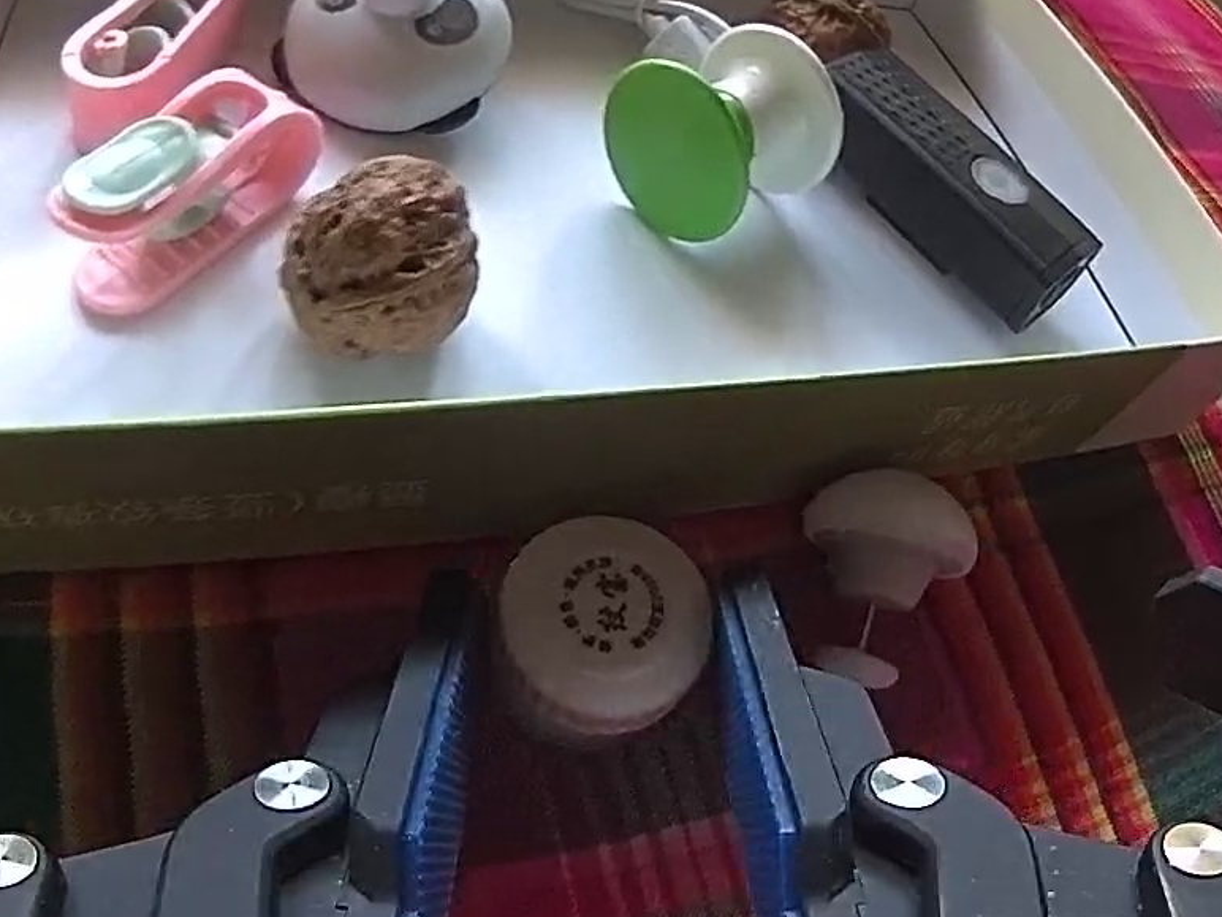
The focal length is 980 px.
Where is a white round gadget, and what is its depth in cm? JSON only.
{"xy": [605, 613], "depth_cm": 11.3}
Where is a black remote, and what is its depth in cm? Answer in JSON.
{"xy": [922, 162], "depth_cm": 17.7}
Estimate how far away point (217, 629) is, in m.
0.12
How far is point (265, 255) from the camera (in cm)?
15.5
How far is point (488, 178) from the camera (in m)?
0.18
